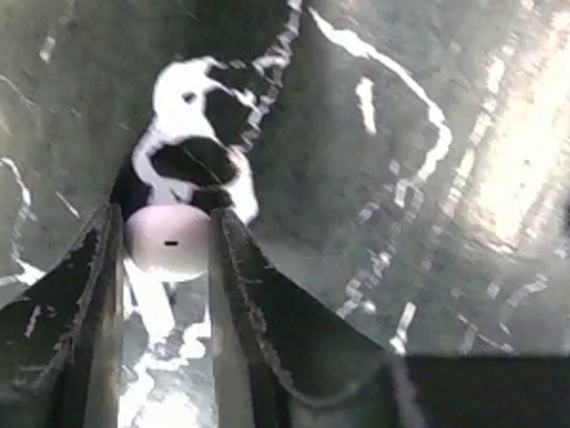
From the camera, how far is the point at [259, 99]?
~143 millimeters

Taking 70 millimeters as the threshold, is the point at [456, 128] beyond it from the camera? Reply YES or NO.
YES

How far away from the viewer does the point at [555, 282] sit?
~169 millimeters

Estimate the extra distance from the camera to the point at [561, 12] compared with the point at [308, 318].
~49 millimeters

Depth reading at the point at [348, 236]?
~159 millimeters

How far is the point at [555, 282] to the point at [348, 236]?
~46 millimeters

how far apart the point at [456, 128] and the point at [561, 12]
~28 millimeters

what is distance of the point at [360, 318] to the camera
~168 millimeters

